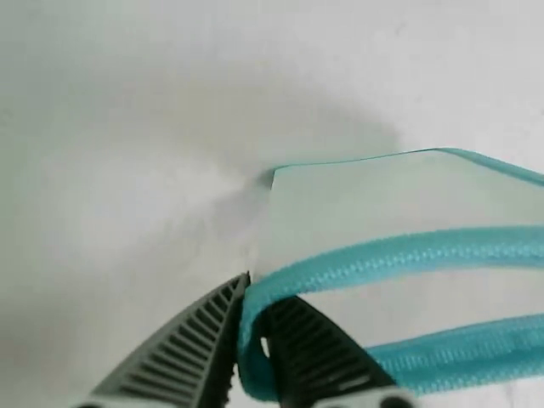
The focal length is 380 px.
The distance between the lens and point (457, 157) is 29 cm.
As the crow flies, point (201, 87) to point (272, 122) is 6 cm.
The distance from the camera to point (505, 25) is 29 cm.
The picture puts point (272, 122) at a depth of 28 cm.
